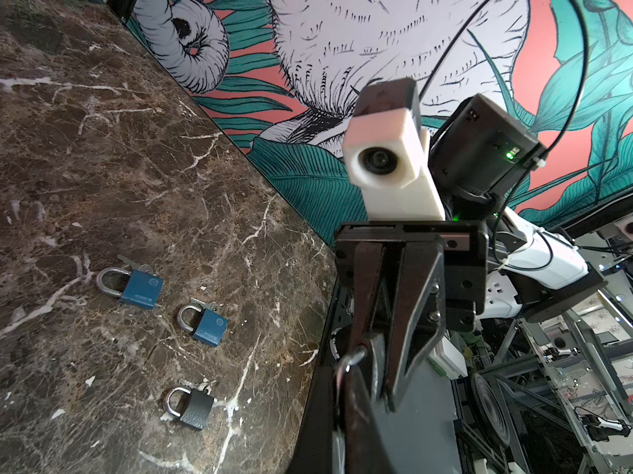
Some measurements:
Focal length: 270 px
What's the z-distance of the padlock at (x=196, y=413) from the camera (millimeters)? 295 millimeters
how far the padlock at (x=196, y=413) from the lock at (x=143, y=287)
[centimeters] 14.8 centimeters
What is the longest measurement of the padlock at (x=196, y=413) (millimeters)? 51 millimeters
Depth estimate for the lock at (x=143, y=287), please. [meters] 0.317 meters
